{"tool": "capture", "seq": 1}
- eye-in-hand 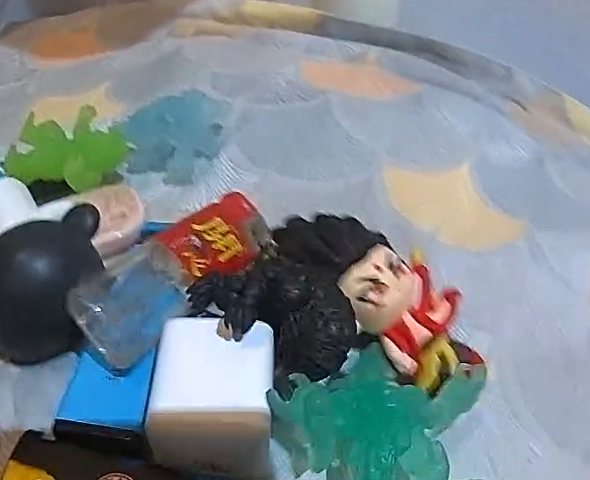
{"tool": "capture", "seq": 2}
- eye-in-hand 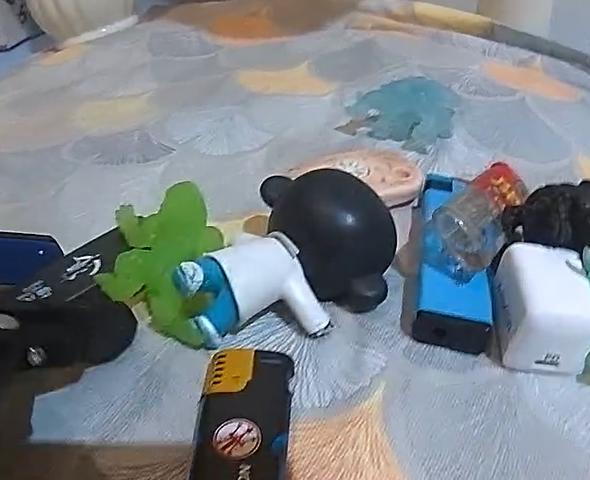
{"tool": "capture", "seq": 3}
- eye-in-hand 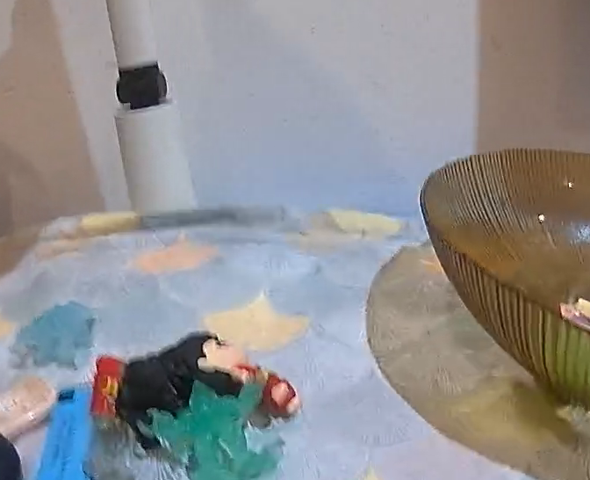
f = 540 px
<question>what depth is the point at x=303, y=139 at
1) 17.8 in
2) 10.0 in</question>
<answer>1</answer>
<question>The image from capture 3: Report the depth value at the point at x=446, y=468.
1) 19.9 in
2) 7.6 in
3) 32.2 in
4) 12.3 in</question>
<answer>2</answer>
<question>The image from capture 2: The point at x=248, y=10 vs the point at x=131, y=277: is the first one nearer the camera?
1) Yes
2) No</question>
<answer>2</answer>
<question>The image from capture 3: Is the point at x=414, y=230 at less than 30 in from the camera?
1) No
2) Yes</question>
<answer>2</answer>
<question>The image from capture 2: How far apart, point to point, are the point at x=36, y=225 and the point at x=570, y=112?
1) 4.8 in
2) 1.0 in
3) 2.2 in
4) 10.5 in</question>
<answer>4</answer>
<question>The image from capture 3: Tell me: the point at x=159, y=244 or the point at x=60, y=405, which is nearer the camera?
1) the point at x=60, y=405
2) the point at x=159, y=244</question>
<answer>1</answer>
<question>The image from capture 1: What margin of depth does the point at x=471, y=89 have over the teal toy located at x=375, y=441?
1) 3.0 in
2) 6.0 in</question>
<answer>2</answer>
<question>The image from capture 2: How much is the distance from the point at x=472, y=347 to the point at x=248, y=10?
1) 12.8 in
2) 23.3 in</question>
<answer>1</answer>
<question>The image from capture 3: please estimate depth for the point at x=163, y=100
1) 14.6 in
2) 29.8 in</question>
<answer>1</answer>
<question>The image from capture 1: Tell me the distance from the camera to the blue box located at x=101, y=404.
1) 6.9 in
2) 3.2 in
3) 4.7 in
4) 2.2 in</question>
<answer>3</answer>
